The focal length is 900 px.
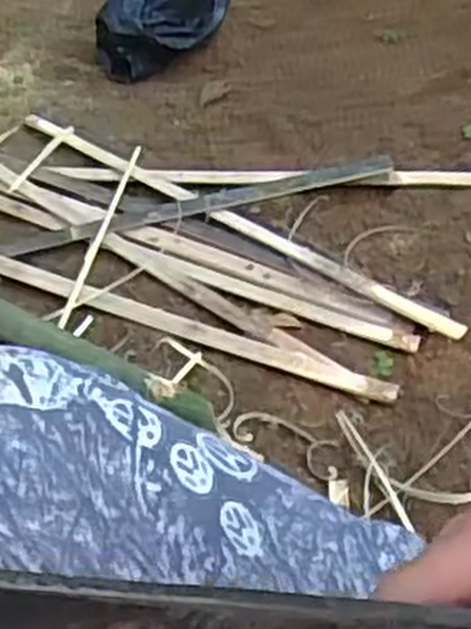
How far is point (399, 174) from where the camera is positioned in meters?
1.153

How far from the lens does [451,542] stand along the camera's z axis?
270 millimetres

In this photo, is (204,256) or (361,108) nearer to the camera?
(204,256)

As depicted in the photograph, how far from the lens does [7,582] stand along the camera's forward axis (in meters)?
0.179

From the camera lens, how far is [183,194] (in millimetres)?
1172

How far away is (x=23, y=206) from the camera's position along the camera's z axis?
1.164m

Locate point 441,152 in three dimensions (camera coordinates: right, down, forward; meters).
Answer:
(0.278, -0.219, 1.226)

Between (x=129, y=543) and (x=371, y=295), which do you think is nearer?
(x=129, y=543)

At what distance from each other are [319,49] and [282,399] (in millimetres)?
701

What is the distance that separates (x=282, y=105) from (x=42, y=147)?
35.4cm

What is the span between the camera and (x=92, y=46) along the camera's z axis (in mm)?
1422

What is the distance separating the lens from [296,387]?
0.970 meters

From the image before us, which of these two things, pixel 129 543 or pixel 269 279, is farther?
pixel 269 279

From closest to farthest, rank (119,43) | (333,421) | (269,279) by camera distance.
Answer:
(333,421) → (269,279) → (119,43)

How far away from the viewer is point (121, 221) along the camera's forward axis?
44.52 inches

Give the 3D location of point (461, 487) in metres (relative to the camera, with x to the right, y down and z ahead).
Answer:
(0.215, 0.164, 0.882)

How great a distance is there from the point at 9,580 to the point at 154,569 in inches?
8.16

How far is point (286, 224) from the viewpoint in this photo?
115.5 centimetres

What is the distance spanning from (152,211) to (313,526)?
76.9cm

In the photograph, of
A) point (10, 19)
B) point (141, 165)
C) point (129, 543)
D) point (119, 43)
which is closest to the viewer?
point (129, 543)

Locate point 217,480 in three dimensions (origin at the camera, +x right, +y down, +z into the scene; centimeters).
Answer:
(-0.8, 7.3, 40.5)

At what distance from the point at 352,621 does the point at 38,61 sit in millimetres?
1358

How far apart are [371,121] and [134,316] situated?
1.568 ft
